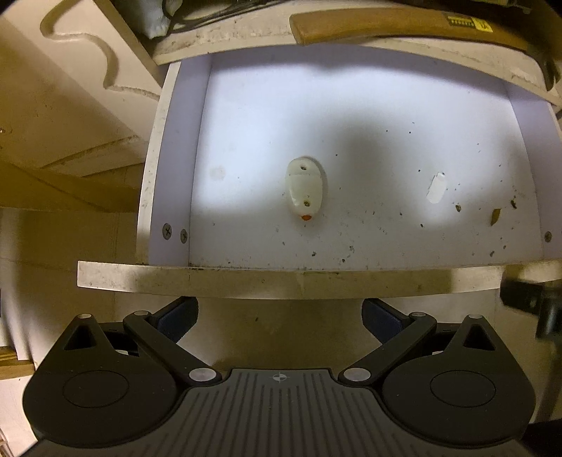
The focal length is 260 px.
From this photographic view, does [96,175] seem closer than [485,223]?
No

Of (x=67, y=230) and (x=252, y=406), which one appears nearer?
(x=252, y=406)

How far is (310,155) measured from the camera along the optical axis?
234 millimetres

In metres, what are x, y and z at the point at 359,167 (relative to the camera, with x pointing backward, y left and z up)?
(-0.228, -0.074, 0.064)

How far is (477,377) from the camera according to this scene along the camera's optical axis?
4.7cm

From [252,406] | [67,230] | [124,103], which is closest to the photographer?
[252,406]

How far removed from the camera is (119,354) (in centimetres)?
6.1

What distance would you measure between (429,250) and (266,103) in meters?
0.21

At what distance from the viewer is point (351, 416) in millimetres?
46

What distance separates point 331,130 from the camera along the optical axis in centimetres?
23.4

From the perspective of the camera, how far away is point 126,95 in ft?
0.61

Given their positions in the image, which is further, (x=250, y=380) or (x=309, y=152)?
(x=309, y=152)

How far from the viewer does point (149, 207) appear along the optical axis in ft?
0.57

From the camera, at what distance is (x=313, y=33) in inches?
5.31

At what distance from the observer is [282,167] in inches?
9.27

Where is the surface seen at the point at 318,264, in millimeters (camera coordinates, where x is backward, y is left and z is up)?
(-223, -34, -24)

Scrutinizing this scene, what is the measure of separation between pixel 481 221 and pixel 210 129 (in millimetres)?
296

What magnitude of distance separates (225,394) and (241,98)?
0.27 meters

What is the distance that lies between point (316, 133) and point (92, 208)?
267mm

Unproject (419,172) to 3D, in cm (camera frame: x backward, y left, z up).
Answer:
(-22.0, -13.4, 6.2)

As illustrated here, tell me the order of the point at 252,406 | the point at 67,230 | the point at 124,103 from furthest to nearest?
the point at 67,230 → the point at 124,103 → the point at 252,406

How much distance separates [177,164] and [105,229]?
0.870ft

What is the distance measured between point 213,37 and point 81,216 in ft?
1.31
